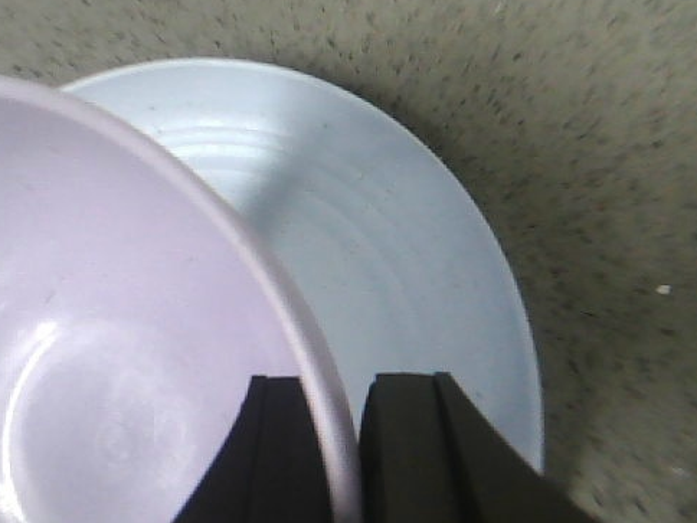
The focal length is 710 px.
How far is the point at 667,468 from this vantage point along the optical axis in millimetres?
204

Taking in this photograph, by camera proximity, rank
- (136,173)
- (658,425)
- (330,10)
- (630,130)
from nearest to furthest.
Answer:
(136,173), (658,425), (630,130), (330,10)

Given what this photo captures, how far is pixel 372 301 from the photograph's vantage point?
22.2 centimetres

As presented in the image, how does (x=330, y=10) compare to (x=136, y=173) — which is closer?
(x=136, y=173)

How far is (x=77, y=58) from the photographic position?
0.270 m

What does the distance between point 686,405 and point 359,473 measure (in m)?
0.151

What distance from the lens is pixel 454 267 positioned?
213 mm

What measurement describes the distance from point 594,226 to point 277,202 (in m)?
0.101

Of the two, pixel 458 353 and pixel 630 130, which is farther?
pixel 630 130

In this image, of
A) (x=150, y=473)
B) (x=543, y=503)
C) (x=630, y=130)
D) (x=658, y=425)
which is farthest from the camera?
(x=630, y=130)

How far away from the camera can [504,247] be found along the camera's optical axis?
0.751 ft

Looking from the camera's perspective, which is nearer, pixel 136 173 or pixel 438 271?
pixel 136 173

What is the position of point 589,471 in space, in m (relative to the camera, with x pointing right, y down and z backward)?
(0.069, 0.060, -0.207)

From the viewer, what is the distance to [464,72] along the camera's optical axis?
0.810 ft

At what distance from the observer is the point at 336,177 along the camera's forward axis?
22.7cm

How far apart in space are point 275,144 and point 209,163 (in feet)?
0.075

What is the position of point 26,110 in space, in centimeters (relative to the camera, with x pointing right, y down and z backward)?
(-4.9, -2.3, -11.0)

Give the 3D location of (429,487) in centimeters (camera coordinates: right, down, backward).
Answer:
(1.0, 2.8, -8.9)

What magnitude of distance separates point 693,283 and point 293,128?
13.1cm

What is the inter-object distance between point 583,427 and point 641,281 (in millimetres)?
48

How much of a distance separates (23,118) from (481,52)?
174 millimetres

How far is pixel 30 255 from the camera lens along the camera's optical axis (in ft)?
0.486

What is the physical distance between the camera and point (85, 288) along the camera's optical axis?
0.152m
